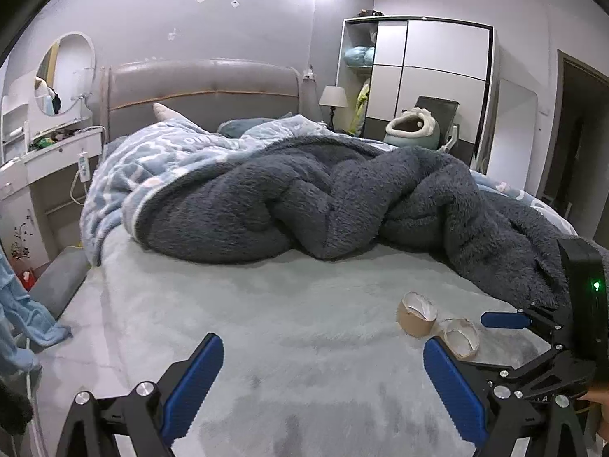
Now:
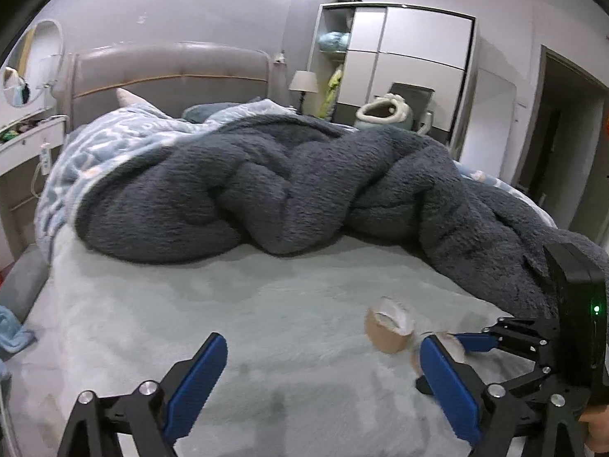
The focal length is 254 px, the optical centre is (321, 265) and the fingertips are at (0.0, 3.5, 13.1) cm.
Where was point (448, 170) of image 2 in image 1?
[466, 185]
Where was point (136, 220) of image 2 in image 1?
[200, 225]
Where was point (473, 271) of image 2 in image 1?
[489, 274]
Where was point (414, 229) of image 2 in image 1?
[439, 238]
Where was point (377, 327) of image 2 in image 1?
[407, 314]
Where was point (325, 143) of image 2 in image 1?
[361, 162]
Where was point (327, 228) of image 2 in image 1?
[365, 237]
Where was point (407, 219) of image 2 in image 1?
[433, 229]
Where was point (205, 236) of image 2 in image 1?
[262, 241]
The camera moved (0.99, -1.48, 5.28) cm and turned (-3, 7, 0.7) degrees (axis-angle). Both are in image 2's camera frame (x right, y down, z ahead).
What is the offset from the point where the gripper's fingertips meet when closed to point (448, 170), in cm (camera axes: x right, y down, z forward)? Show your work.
In image 1: (466, 185)
Lens distortion: too large to triangulate
Depth ~ 26.9 cm
Right of the camera ~ 15.7 cm
Down from the camera ~ -11.7 cm
From the fingertips = (right, down, depth) - fingertips = (15.7, -11.7, 26.9) - (0.0, 3.5, 13.1) = (15.7, -15.2, 13.8) cm
Between the fingers? no
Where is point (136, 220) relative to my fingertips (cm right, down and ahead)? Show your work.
In image 1: (200, 225)
Lens distortion: too large to triangulate
Depth ~ 21.3 cm
Right of the camera ~ -19.6 cm
Down from the camera ~ -4.8 cm
From the fingertips = (right, down, depth) - fingertips = (-19.6, -4.8, 21.3) - (0.0, 3.5, 13.1) = (-19.6, -8.3, 8.2) cm
Between the fingers? no
